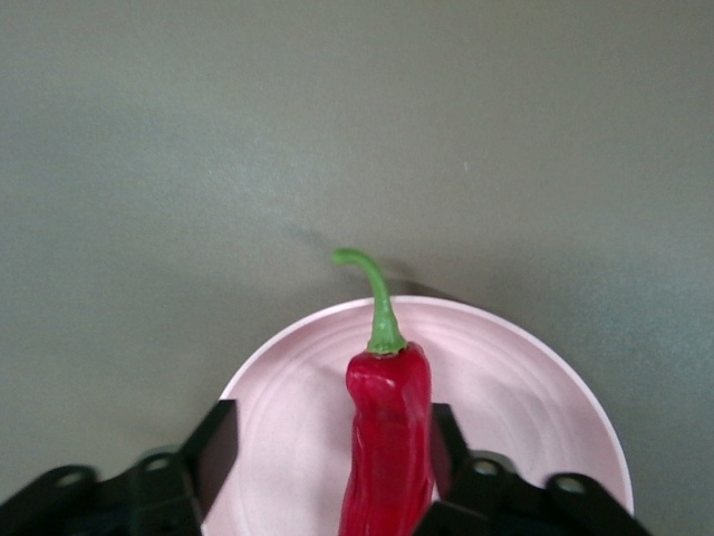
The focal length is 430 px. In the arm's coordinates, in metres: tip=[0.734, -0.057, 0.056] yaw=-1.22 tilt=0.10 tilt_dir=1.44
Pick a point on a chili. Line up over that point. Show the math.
Chili: pixel (387, 437)
Going straight down, the gripper lands at: (348, 395)
Offset right in the picture ≈ 0.021 m
Offset up in the picture ≈ -0.004 m
Picture right, in the arm's axes = (cos(yaw), sin(yaw)) = (cos(-1.22), sin(-1.22)) = (0.344, -0.939)
Picture up, in the arm's axes = (-sin(yaw), cos(yaw)) = (0.939, 0.344)
Move = offset right × picture right + offset up × picture up = 0.021 × (0.344, -0.939) + (-0.004) × (0.939, 0.344) = (0.003, -0.021) m
Target = tip + move = (0.734, -0.057) + (0.003, -0.021) = (0.737, -0.078) m
Length of the move = √(0.003² + (-0.021)²) = 0.021 m
Already lined up (within 0.02 m)? 0.021 ≥ 0.02, so no
